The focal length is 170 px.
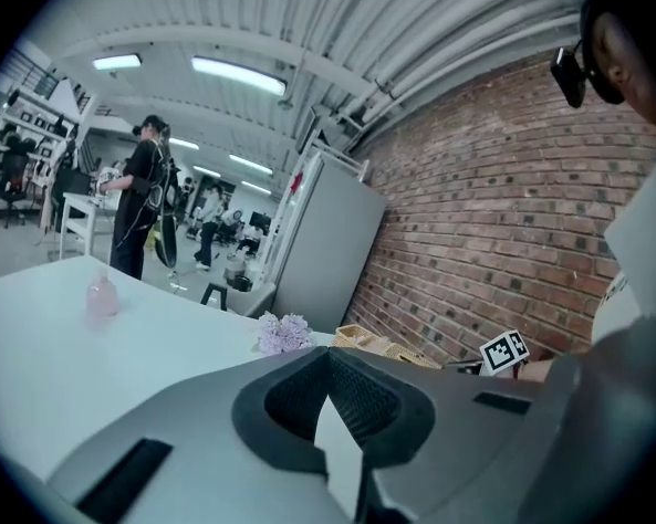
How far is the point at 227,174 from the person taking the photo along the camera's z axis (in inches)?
140.68

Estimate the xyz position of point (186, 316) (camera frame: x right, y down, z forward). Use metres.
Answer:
(-0.367, 0.141, 0.345)

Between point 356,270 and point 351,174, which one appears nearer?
point 356,270

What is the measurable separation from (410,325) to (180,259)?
3721 millimetres

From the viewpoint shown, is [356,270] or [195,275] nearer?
[356,270]

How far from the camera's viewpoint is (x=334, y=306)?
1.06 metres

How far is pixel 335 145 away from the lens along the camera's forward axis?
2.18 meters

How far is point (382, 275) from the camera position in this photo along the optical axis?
100.0 centimetres

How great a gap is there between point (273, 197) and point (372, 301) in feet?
12.71

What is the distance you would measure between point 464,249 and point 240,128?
4.16m

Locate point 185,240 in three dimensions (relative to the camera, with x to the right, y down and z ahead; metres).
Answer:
(-3.798, -0.589, 3.649)

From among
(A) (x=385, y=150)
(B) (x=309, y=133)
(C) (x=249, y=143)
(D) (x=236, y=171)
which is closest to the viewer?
(A) (x=385, y=150)

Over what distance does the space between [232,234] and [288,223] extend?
3741 mm

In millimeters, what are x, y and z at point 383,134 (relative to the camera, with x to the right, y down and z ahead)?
(615, -1422, 1555)

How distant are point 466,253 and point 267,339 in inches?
30.10

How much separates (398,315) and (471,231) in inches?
20.41

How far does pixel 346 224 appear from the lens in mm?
980

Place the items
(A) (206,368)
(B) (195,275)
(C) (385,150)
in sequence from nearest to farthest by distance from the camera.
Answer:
1. (A) (206,368)
2. (C) (385,150)
3. (B) (195,275)

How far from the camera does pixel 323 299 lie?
1.02 m

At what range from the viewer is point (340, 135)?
6.363ft

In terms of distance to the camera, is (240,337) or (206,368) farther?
(240,337)

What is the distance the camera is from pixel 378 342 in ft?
1.47

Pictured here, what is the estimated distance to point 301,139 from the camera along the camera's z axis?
2360mm
